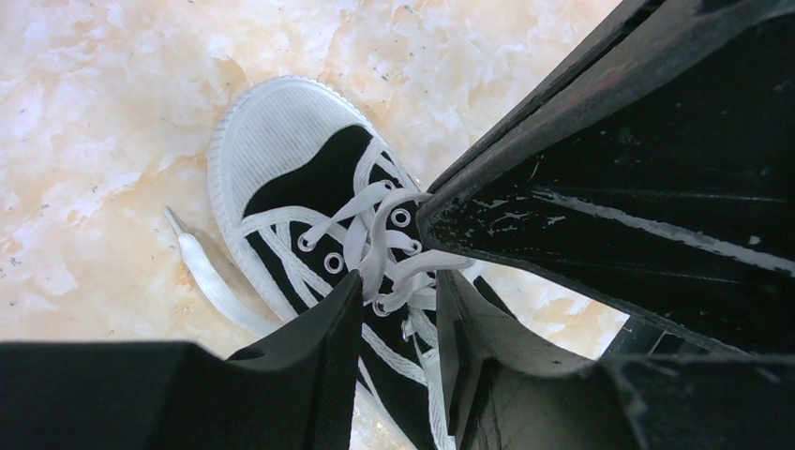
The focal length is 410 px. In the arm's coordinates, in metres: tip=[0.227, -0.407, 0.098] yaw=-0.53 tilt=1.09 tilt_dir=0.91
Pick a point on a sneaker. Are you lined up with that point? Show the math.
Sneaker: pixel (316, 196)
Spot straight below the gripper: (397, 279)
Gap right in the image ≈ -0.033 m
Gap up in the image ≈ 0.038 m
Image right, in the arm's axes = (cos(yaw), sin(yaw)) = (cos(-0.53), sin(-0.53)) = (0.863, -0.506)
Image up, in the arm's axes = (-sin(yaw), cos(yaw)) = (0.506, 0.863)
Move = gap right * image right + gap up * image up = -0.033 * (0.863, -0.506) + 0.038 * (0.506, 0.863) = (-0.009, 0.049) m
New position = tip + move = (0.227, -0.407) + (-0.009, 0.049) = (0.218, -0.358) m
Distance to move = sqrt((-0.009)^2 + 0.049^2) = 0.050 m
Lined up (within 0.02 m)? 0.050 >= 0.02, so no
